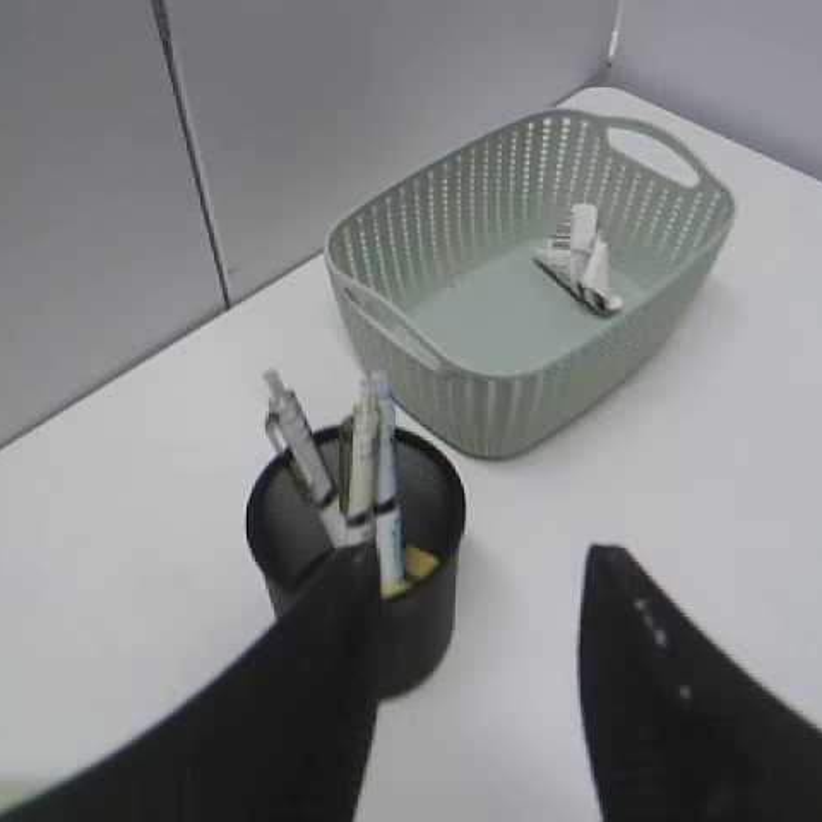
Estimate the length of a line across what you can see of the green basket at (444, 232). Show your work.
Physical size: about 17.0 cm
Opposite edges: (456, 151), (619, 383)
Size in the image = sqrt((619 - 456)^2 + (383 - 151)^2) = 284 px
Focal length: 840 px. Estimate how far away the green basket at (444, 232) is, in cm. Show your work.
Distance from the camera = focal length * physical size / size in the image = 840 * 17.0 / 284 = 50.3 cm
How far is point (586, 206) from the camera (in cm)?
53.9
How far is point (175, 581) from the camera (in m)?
0.40
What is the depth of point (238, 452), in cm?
45.0
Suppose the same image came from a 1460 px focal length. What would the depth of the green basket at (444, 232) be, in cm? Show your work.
Distance from the camera = focal length * physical size / size in the image = 1460 * 17.0 / 284 = 87.4 cm
